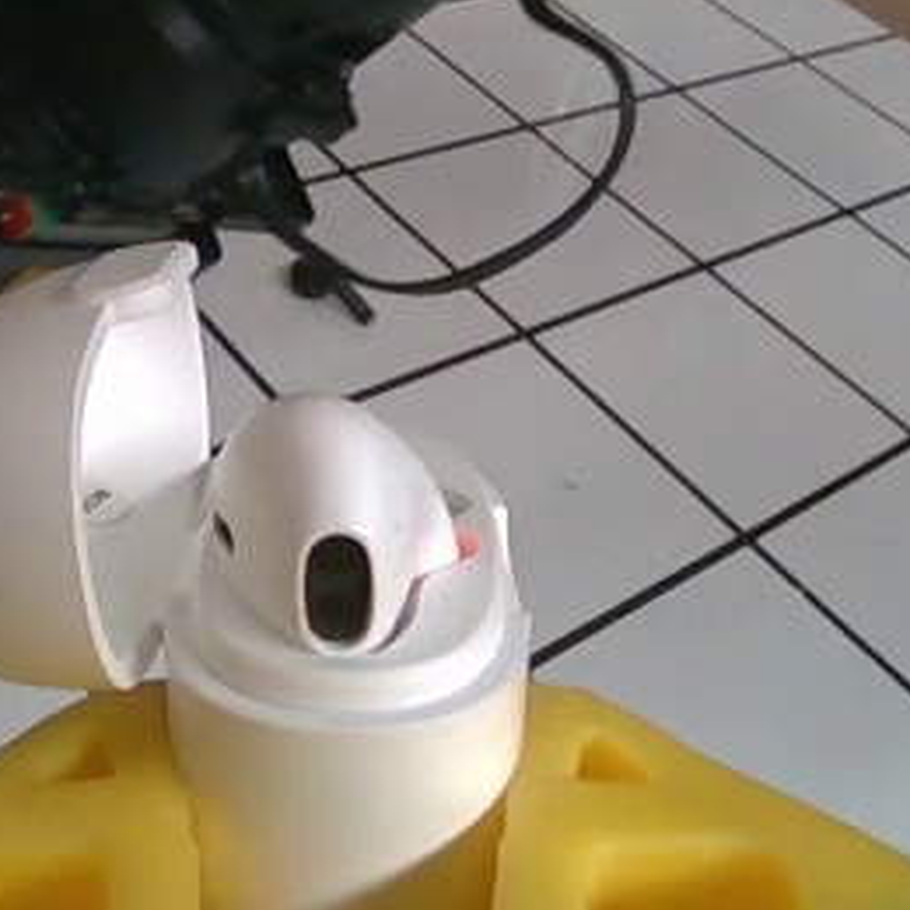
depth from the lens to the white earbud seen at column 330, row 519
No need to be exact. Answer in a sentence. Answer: Seen from the camera, the white earbud seen at column 330, row 519 lies at a depth of 3 inches.
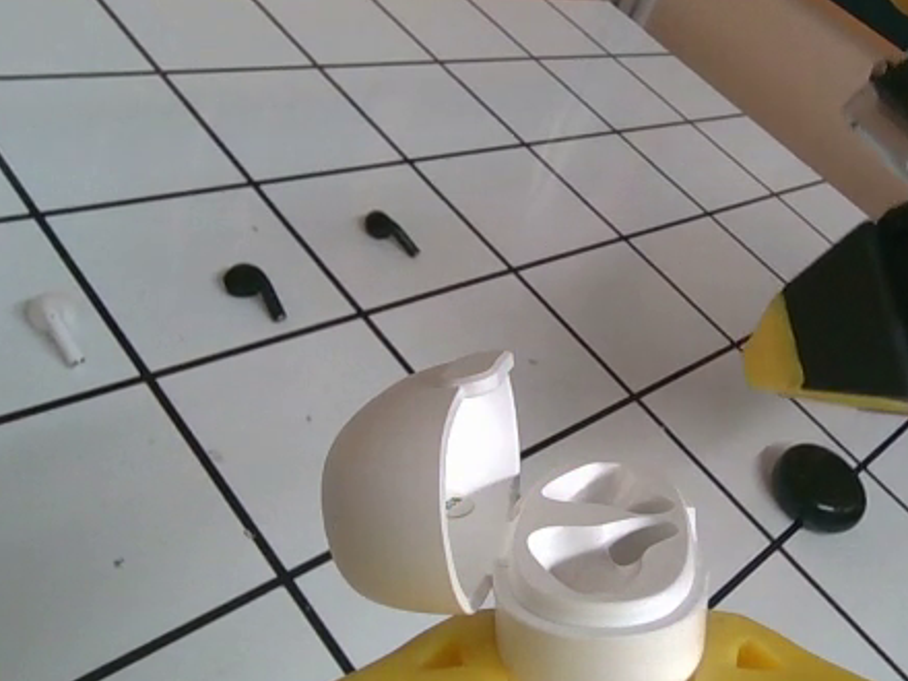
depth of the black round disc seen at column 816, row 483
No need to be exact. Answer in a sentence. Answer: Seen from the camera, the black round disc seen at column 816, row 483 lies at a depth of 16 inches.
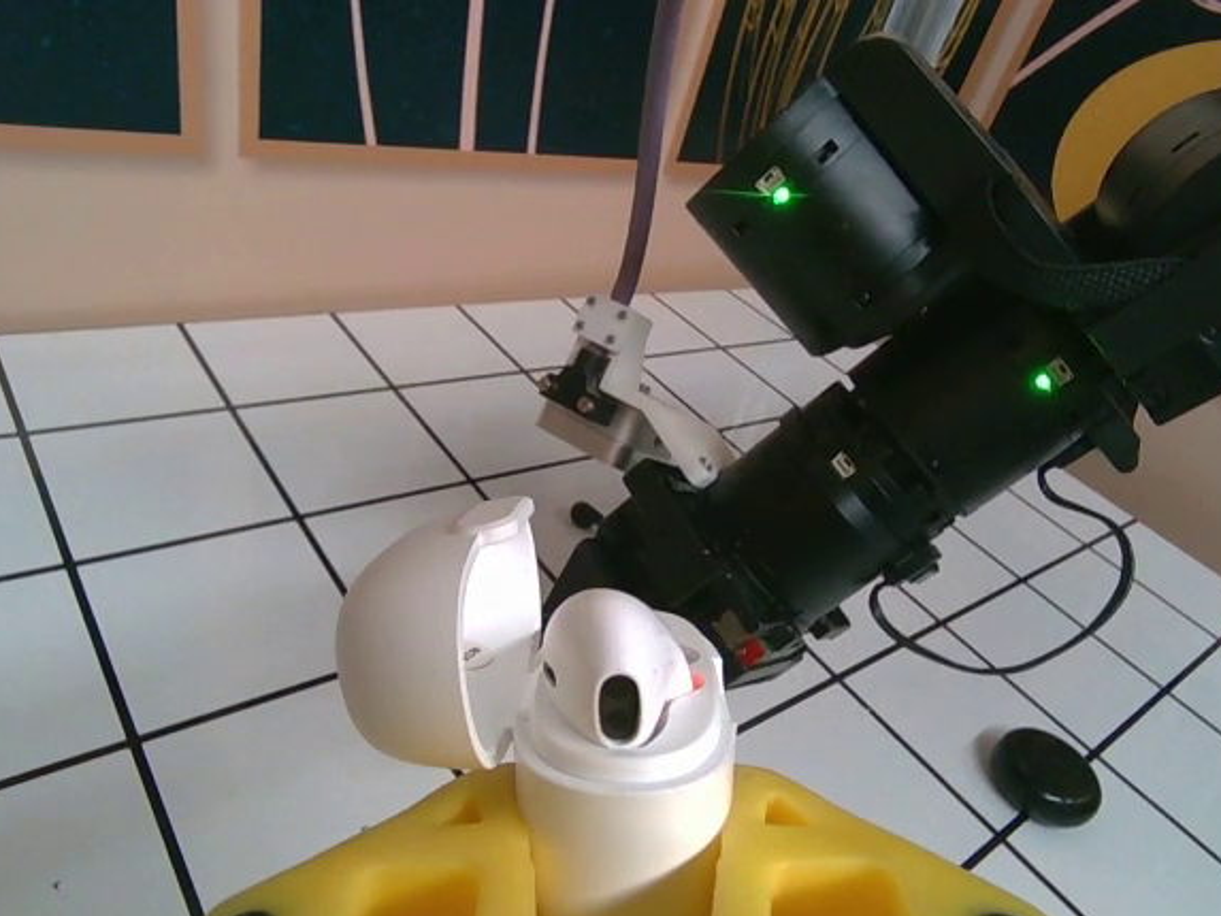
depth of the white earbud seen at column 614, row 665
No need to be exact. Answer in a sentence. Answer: Seen from the camera, the white earbud seen at column 614, row 665 lies at a depth of 3 inches.
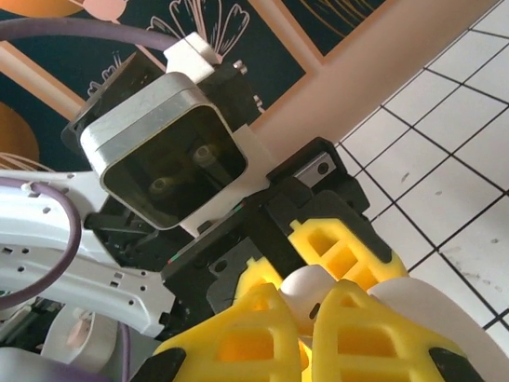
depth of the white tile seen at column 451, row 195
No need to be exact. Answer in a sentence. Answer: Seen from the camera, the white tile seen at column 451, row 195 lies at a depth of 18 inches.
